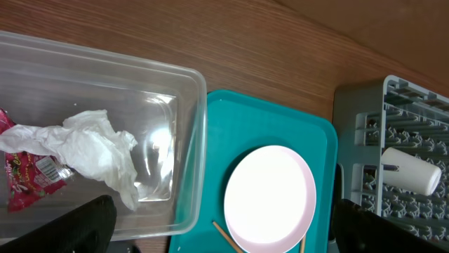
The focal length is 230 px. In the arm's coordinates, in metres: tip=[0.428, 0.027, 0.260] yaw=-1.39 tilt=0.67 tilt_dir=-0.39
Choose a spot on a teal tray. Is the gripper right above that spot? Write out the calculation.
Teal tray: at (251, 123)
Going straight down, the gripper lands at: (153, 164)
Gap right in the picture ~ 0.164 m
Gap up in the picture ~ 0.071 m
Picture right, in the arm's axes = (cos(yaw), sin(yaw)) = (cos(-1.39), sin(-1.39)) = (0.180, -0.984)
Picture up, in the arm's axes = (-sin(yaw), cos(yaw)) = (0.984, 0.180)
Move = gap right * picture right + gap up * picture up = 0.164 * (0.180, -0.984) + 0.071 * (0.984, 0.180) = (0.099, -0.149) m
Target = tip + move = (0.428, 0.027) + (0.099, -0.149) = (0.527, -0.122) m
Distance to move = sqrt(0.099**2 + (-0.149)**2) = 0.179 m
Lined up (within 0.02 m)? 0.179 >= 0.02, so no
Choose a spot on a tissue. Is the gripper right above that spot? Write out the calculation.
Tissue: at (85, 144)
Going straight down, the gripper lands at: (153, 164)
Gap right in the picture ~ -0.082 m
Gap up in the picture ~ 0.027 m
Picture right, in the arm's axes = (cos(yaw), sin(yaw)) = (cos(-1.39), sin(-1.39)) = (0.180, -0.984)
Picture up, in the arm's axes = (-sin(yaw), cos(yaw)) = (0.984, 0.180)
Move = gap right * picture right + gap up * picture up = -0.082 * (0.180, -0.984) + 0.027 * (0.984, 0.180) = (0.012, 0.086) m
Target = tip + move = (0.428, 0.027) + (0.012, 0.086) = (0.440, 0.113) m
Distance to move = sqrt(0.012**2 + 0.086**2) = 0.087 m
Lined up (within 0.02 m)? 0.087 >= 0.02, so no
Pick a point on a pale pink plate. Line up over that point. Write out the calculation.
Pale pink plate: at (270, 195)
Going straight down, the gripper lands at: (153, 164)
Gap right in the picture ~ 0.203 m
Gap up in the picture ~ -0.057 m
Picture right, in the arm's axes = (cos(yaw), sin(yaw)) = (cos(-1.39), sin(-1.39)) = (0.180, -0.984)
Picture up, in the arm's axes = (-sin(yaw), cos(yaw)) = (0.984, 0.180)
Move = gap right * picture right + gap up * picture up = 0.203 * (0.180, -0.984) + (-0.057) * (0.984, 0.180) = (-0.020, -0.210) m
Target = tip + move = (0.428, 0.027) + (-0.020, -0.210) = (0.408, -0.183) m
Distance to move = sqrt((-0.020)**2 + (-0.210)**2) = 0.211 m
Already lined up (within 0.02 m)? 0.211 >= 0.02, so no
